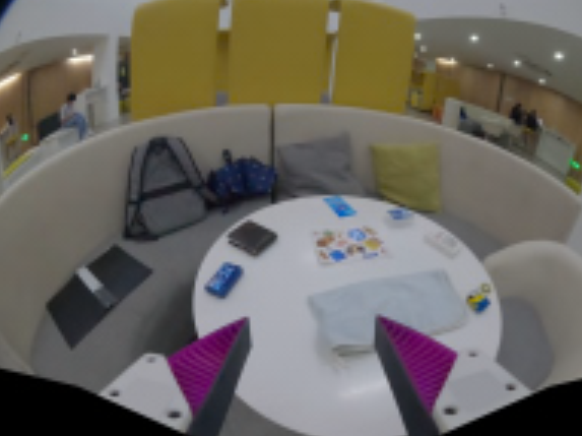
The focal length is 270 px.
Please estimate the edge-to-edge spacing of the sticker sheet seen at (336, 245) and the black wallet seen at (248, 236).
11cm
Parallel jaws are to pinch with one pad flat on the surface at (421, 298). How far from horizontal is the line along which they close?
87 degrees
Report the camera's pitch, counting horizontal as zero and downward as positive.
33 degrees
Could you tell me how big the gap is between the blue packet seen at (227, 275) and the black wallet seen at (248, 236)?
7cm
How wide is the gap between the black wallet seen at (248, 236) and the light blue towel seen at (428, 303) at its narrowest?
19cm
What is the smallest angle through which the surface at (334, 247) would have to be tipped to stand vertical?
89 degrees
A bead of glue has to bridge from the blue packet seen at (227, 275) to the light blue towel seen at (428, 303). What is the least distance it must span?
17cm
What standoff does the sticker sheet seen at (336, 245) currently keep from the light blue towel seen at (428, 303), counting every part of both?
9cm
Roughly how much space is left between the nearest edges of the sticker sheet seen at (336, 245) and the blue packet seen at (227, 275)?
21cm
